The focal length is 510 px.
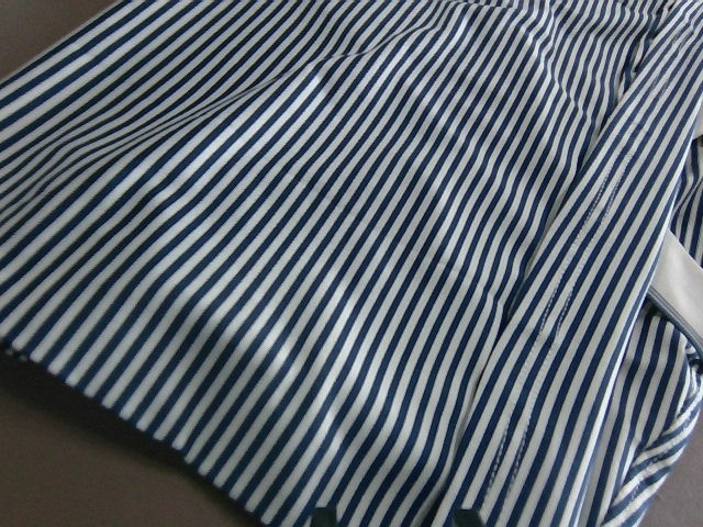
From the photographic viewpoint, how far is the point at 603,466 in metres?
0.195

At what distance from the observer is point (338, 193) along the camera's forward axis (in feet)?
0.724

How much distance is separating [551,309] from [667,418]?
0.210 ft

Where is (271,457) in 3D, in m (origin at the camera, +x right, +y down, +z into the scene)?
(-0.027, 0.064, 0.167)

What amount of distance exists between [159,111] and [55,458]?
13.9 centimetres

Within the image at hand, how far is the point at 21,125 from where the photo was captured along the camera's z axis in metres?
0.197

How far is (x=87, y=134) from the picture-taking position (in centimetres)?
20.2

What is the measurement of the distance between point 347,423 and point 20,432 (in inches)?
4.06

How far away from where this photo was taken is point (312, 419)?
17.3 cm

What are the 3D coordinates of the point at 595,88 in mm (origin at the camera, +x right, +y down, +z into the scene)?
(140, -100, 292)

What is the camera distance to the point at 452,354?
0.201 meters

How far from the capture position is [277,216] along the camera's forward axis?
0.208 m

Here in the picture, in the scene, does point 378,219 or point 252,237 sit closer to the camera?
point 252,237

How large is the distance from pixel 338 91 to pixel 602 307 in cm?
15.4

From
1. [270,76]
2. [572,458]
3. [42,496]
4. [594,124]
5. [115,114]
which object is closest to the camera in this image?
[42,496]

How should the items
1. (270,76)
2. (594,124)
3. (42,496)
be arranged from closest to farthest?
(42,496), (270,76), (594,124)

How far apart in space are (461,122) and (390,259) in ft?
0.300

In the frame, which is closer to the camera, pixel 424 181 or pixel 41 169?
pixel 41 169

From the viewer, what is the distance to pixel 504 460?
0.182m

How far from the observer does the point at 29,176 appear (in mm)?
189

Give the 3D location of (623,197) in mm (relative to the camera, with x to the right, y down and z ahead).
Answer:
(133, -32, 250)

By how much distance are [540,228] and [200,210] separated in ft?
0.504

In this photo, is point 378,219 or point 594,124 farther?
point 594,124
